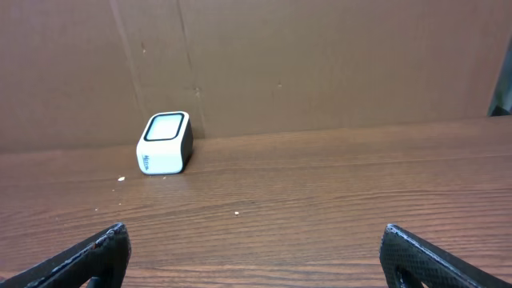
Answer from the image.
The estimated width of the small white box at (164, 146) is 11 cm.
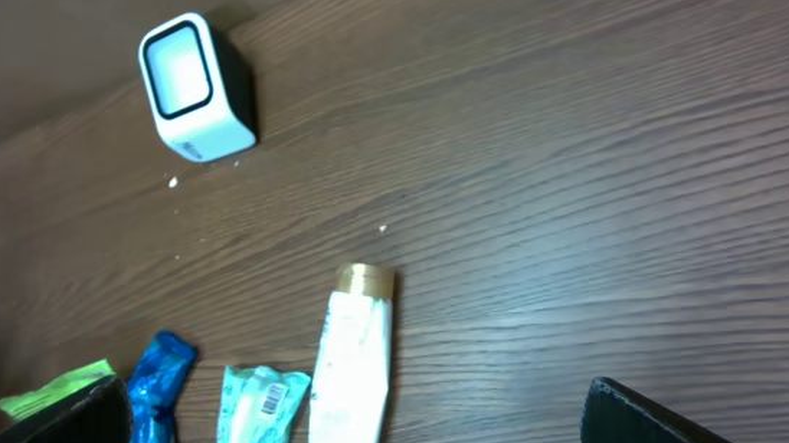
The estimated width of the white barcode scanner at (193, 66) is 10 cm.
